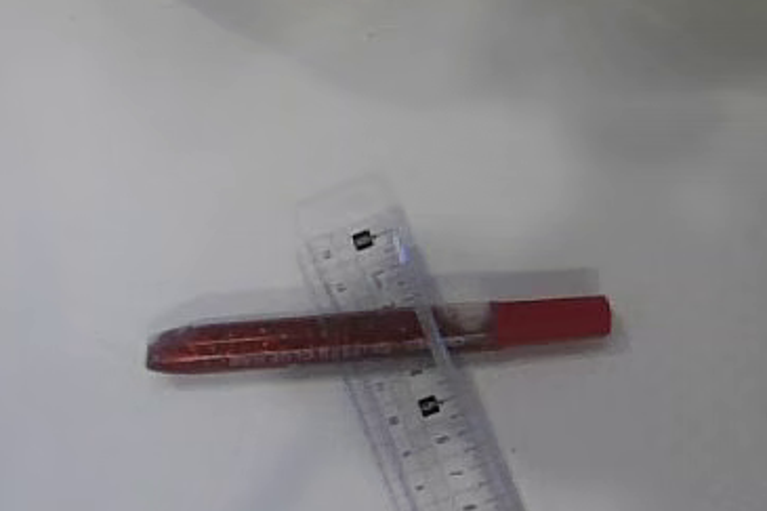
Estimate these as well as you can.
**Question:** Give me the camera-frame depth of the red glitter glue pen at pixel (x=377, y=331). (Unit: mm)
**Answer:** Roughly 288 mm from the viewpoint.

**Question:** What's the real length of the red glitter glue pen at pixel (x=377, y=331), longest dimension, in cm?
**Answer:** Roughly 13.0 cm.

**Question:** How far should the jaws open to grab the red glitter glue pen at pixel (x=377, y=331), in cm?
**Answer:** About 1.4 cm, judging by the image.

